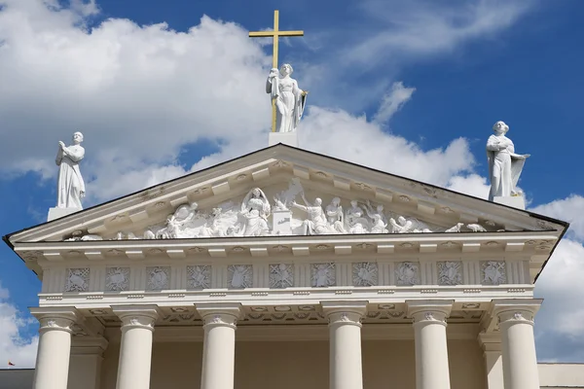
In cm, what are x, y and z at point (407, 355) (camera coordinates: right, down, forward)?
(338, 472, 2842)

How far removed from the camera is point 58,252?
1013 inches

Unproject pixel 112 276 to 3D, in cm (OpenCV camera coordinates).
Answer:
(-480, 220, 2592)

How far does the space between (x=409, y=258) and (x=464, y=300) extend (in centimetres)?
179

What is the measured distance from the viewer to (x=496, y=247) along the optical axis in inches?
985

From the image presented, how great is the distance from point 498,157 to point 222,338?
895 centimetres

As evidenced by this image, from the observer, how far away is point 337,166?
85.6ft

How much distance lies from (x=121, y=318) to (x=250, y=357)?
4.92 m

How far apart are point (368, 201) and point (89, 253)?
758 cm

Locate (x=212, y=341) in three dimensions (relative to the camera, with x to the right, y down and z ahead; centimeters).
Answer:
(-204, 378, 2488)

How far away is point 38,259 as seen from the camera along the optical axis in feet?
85.5

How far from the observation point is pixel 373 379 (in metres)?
28.2

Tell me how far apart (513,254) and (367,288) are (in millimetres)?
3879

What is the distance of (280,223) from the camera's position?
26.0 meters

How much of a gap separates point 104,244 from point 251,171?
439 cm

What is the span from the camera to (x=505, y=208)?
985 inches

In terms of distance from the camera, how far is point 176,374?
28.7 meters

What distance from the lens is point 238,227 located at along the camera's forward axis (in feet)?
85.5
